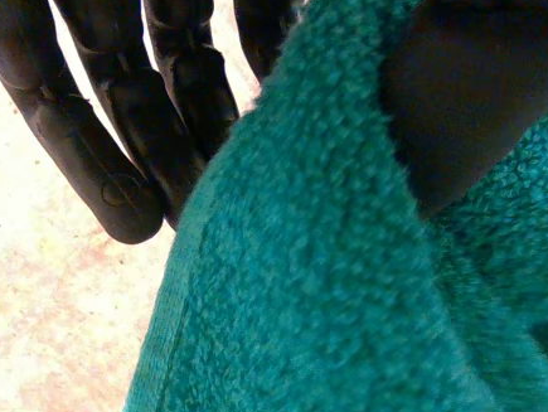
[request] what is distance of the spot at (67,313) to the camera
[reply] Depth: 54.6 centimeters.
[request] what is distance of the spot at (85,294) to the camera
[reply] Depth: 55.1 centimeters.
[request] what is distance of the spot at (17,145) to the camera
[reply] Depth: 55.4 centimeters.
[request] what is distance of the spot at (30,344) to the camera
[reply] Depth: 53.7 centimeters.
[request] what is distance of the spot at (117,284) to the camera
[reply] Depth: 55.7 centimeters.
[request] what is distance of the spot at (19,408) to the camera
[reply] Depth: 52.7 centimeters.
